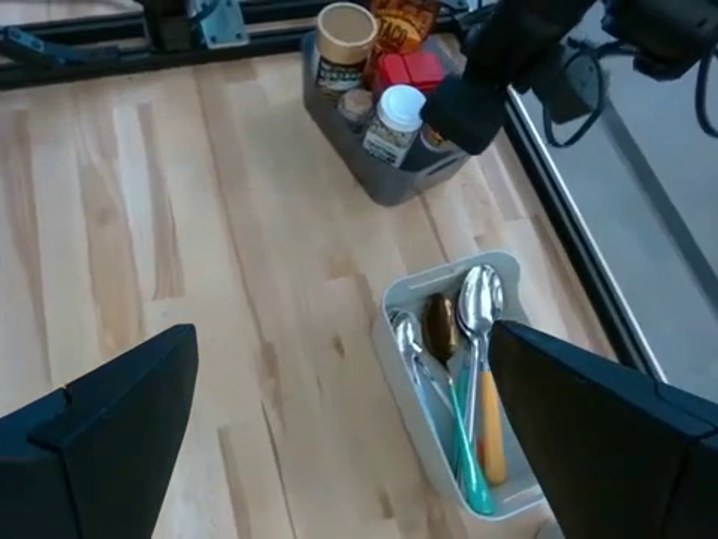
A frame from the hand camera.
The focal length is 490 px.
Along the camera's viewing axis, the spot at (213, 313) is 45.7 cm out.
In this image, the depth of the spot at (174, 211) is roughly 48.8 cm.
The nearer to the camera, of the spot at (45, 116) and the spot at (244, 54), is the spot at (45, 116).
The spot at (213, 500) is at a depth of 39.8 cm.
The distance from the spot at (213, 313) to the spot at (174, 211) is 11.8 cm.
